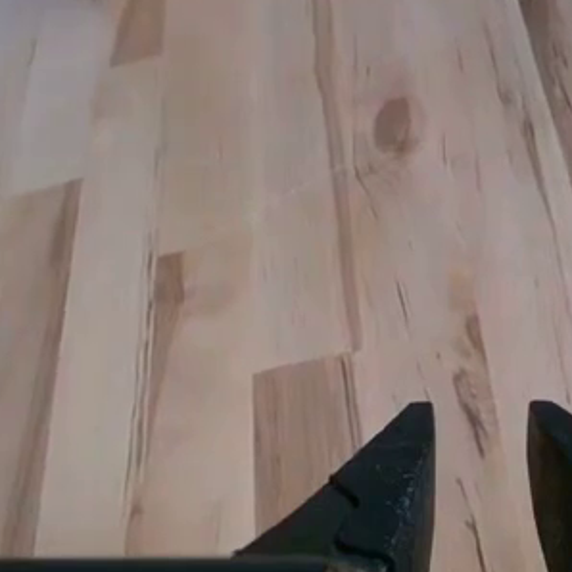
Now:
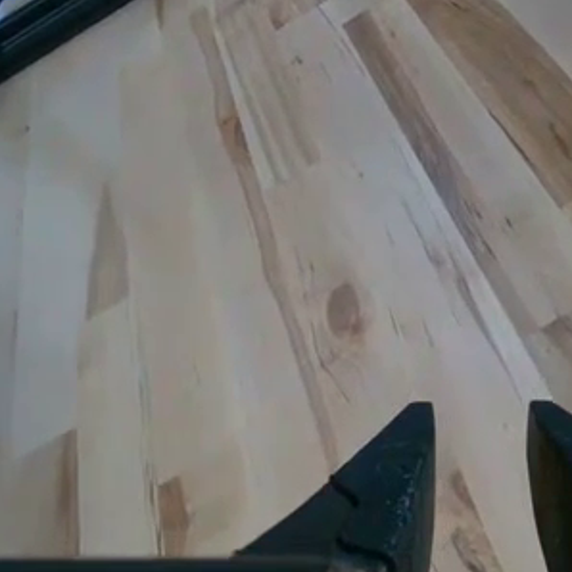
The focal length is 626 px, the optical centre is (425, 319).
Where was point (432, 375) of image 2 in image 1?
[472, 211]
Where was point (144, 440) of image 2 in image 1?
[152, 208]
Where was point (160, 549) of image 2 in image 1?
[148, 318]
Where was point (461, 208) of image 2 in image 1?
[548, 47]
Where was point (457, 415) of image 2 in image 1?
[489, 260]
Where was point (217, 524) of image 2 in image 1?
[213, 308]
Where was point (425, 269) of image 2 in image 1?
[491, 103]
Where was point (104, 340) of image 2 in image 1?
[126, 96]
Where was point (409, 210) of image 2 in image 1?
[490, 35]
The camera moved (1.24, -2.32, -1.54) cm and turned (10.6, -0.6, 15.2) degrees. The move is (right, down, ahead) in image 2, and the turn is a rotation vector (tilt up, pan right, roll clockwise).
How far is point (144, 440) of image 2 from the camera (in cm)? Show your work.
Match in image 1: (152, 208)
Lens distortion: small
Corrected for the turn = (152, 208) rotated by (-10.6, 0.6, -15.2) degrees = (157, 397)
Shift in y = 397 - 440 = -43 px
Pixels from centre = 397 - 319 = 78 px
Depth = (focal length * move down - pixels from centre * move ahead) / shift = (626 * (-2.32) - 78 * (-1.54)) / (-43) = (-1452.32 - (-120.12)) / (-43) = -1332.2 / (-43) = 31.0 cm
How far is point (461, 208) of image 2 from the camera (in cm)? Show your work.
Match in image 1: (548, 47)
Lens distortion: small
Corrected for the turn = (548, 47) rotated by (-10.6, 0.6, -15.2) degrees = (490, 153)
Shift in y = 153 - 208 = -55 px
Pixels from centre = 153 - 319 = -166 px
Depth = (focal length * move down - pixels from centre * move ahead) / shift = (626 * (-2.32) - (-166) * (-1.54)) / (-55) = (-1452.32 - 255.64) / (-55) = -1707.96 / (-55) = 31.1 cm
